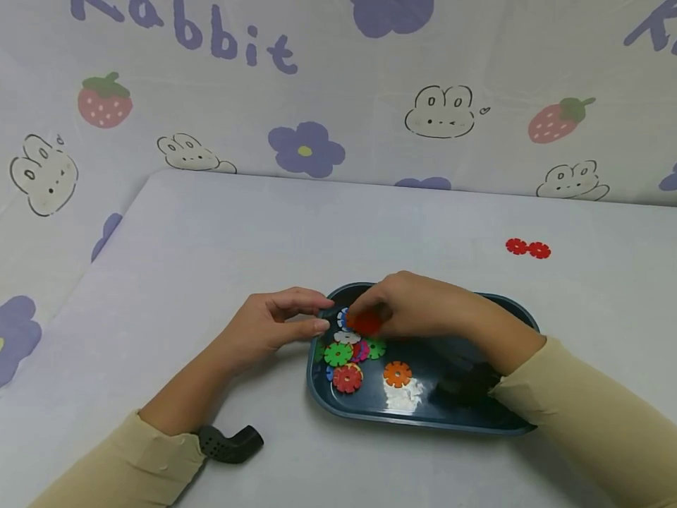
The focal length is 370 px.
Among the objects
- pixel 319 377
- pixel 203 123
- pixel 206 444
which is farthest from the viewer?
pixel 203 123

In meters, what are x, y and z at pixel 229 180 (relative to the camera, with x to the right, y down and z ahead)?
(-0.185, -0.141, 0.649)

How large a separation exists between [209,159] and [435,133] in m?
0.378

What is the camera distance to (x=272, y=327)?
1.275 ft

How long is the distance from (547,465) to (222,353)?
1.173 ft

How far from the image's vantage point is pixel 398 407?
39.9 centimetres

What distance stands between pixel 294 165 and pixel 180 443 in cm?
44.9

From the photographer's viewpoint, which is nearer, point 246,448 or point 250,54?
point 246,448

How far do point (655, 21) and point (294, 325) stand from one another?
53.0 centimetres

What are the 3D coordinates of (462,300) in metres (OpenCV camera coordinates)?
(0.112, 0.047, 0.323)

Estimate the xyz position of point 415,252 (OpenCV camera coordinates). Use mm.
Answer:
(116, -3, 543)

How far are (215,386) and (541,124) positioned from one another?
1.764 feet

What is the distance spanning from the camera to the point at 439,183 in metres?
0.605

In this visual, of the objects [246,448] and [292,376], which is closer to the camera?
[246,448]

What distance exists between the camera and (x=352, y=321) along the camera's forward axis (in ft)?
1.439

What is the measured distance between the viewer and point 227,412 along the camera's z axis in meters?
0.410

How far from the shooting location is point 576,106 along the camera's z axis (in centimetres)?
45.4

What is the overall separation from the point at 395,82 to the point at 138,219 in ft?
1.466

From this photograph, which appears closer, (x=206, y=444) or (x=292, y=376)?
(x=206, y=444)

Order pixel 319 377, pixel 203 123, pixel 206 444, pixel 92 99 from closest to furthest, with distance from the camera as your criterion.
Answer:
pixel 206 444
pixel 319 377
pixel 92 99
pixel 203 123

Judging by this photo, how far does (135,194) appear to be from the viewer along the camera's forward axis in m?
0.621

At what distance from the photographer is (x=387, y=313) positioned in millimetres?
414

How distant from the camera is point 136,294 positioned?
1.743ft
